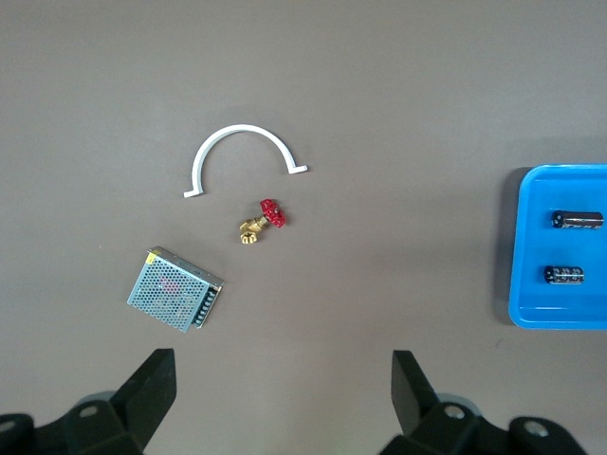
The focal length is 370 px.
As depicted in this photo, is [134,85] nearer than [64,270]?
Yes

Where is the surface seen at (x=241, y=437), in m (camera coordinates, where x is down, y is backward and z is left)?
(0.385, -0.683, 0.122)

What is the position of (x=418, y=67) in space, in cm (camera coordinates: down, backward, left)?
(-25.2, -56.2, -17.2)

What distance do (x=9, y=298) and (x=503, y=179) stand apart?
0.869 metres

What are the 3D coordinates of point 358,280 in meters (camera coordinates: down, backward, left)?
(0.082, -0.621, -0.087)

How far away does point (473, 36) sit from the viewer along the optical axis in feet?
1.809

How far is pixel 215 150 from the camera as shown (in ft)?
1.948

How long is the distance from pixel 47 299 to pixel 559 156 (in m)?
0.895

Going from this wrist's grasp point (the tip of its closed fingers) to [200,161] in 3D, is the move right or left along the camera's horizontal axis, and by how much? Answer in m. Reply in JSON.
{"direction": "left", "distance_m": 0.158}

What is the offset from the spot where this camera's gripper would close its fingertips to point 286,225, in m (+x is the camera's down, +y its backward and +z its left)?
(-0.073, -0.446, 0.022)

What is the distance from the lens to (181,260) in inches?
24.36

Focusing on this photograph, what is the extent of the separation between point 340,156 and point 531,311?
0.410 m

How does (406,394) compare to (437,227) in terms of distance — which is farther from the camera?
(437,227)

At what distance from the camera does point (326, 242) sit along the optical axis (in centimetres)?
61.2

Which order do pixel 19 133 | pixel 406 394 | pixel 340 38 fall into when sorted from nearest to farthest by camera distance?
pixel 406 394 < pixel 340 38 < pixel 19 133

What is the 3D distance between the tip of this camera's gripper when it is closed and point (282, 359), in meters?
0.516

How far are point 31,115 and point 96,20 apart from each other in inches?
7.33

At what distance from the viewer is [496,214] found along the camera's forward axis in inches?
23.41

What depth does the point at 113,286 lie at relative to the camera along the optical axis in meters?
0.640

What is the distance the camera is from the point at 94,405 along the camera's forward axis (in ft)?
0.346

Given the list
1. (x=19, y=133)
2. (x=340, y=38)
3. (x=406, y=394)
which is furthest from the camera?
(x=19, y=133)

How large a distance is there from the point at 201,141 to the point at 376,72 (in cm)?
29.6

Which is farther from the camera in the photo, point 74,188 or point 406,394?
point 74,188

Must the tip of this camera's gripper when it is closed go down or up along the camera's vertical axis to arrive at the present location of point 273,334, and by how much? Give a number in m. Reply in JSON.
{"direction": "down", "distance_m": 0.118}

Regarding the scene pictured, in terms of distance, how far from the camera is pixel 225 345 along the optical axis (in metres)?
0.651

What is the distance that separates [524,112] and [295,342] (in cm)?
52.9

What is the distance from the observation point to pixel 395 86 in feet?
1.861
